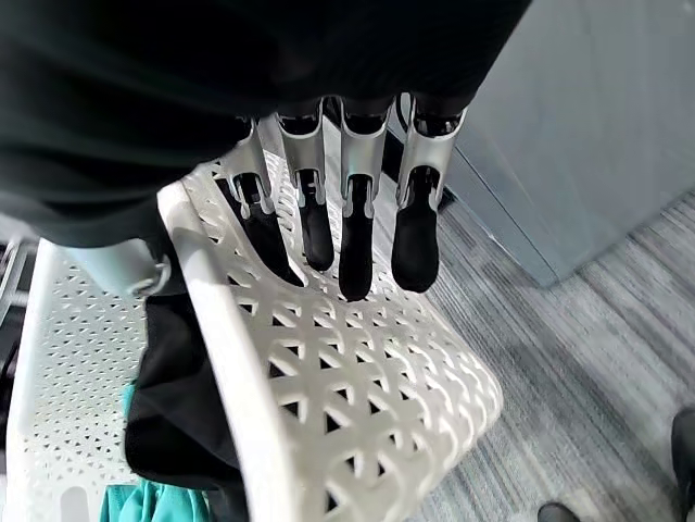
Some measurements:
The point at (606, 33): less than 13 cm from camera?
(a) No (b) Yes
a
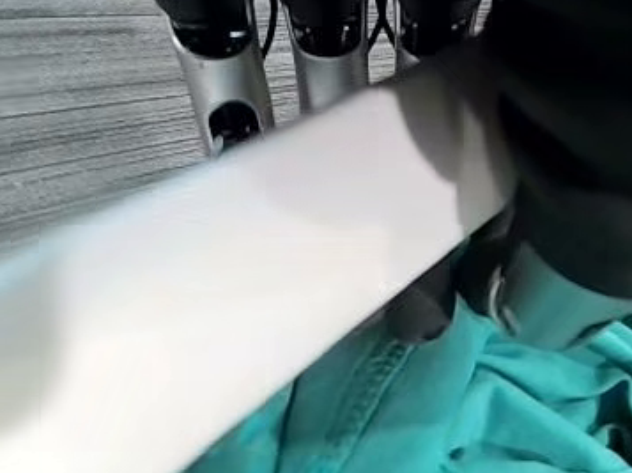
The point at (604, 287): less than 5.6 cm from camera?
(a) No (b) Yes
a
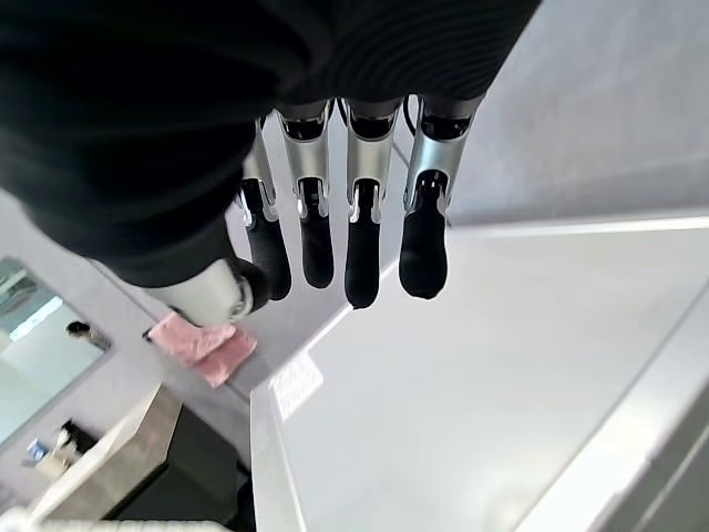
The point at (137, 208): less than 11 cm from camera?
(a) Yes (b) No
a
